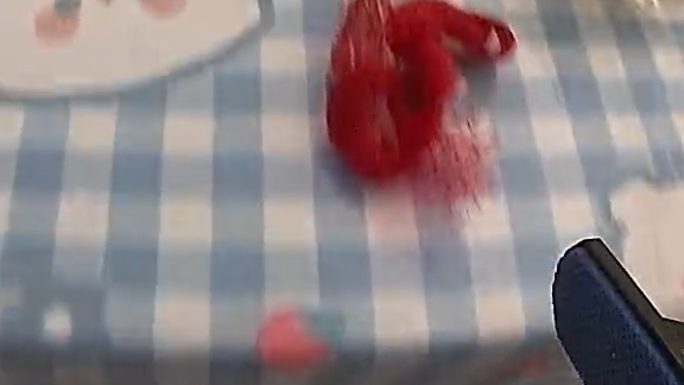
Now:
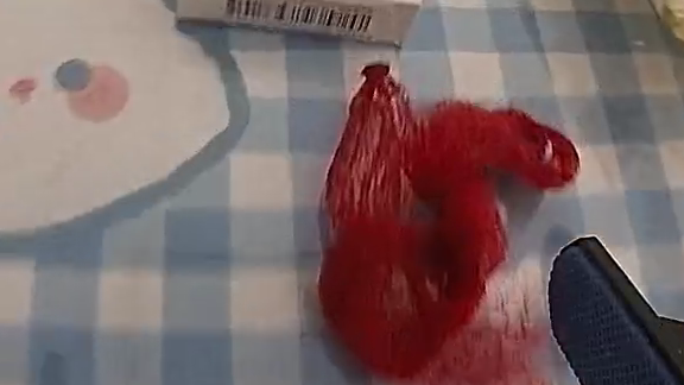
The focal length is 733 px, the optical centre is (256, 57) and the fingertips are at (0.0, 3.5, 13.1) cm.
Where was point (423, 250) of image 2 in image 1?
[399, 86]
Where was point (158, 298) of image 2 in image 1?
[209, 133]
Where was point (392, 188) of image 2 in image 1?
[377, 47]
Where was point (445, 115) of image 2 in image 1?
[416, 8]
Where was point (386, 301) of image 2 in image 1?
[374, 120]
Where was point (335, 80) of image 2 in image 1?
out of view
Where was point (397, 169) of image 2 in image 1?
[382, 43]
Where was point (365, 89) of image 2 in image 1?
out of view
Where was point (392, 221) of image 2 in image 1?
[377, 68]
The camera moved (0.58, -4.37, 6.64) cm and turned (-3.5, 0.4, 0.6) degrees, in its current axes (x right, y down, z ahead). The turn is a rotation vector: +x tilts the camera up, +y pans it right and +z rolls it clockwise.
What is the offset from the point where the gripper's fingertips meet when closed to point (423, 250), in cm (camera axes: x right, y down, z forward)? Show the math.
Match in image 1: (399, 86)
Lens distortion: small
Without the rotation = (399, 86) rotated by (3.5, -0.4, -0.6) degrees = (394, 40)
Shift in y = 40 − 250 = -210 px
Pixels from centre = 40 − 57 = -17 px
Depth = (focal length × move down − pixels from centre × move ahead) / shift = (733 × (-4.37) − (-17) × 6.64) / (-210) = (-3203.21 − (-112.88)) / (-210) = -3090.33 / (-210) = 14.7 cm
Right of the camera ≈ 3.5 cm
Down from the camera ≈ 4.0 cm
From the fingertips = (right, down, depth) − fingertips = (3.5, 4.0, 14.7) − (0.0, 3.5, 13.1) = (3.5, 0.5, 1.6) cm
Between the fingers? maybe
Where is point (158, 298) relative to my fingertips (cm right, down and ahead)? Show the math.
Match in image 1: (209, 133)
Lens distortion: small
Without the rotation = (209, 133) rotated by (3.5, -0.4, -0.6) degrees = (205, 89)
Shift in y = 89 − 298 = -209 px
Pixels from centre = 89 − 57 = 32 px
Depth = (focal length × move down − pixels from centre × move ahead) / shift = (733 × (-4.37) − 32 × 6.64) / (-209) = (-3203.21 − 212.48) / (-209) = -3415.69 / (-209) = 16.3 cm
Right of the camera ≈ -2.3 cm
Down from the camera ≈ 5.6 cm
From the fingertips = (right, down, depth) − fingertips = (-2.3, 5.6, 16.3) − (0.0, 3.5, 13.1) = (-2.3, 2.1, 3.2) cm
Between the fingers? no
